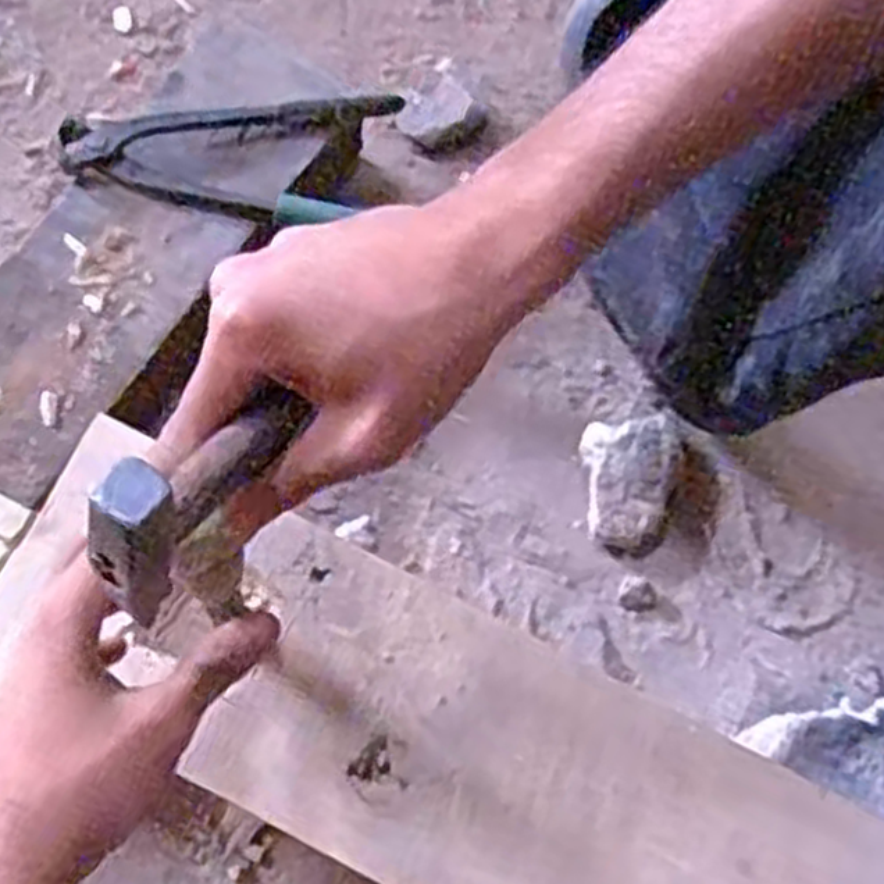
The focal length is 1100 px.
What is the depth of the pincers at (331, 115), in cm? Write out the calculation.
Endpoints: (57, 134), (404, 106)
Actual size ~ 21.9 cm
Size in the image = sqrt((404 - 57)**2 + (134 - 106)**2) = 348 px
Depth = focal length * actual size / size in the image = 1100 * 21.9 / 348 = 69.2 cm
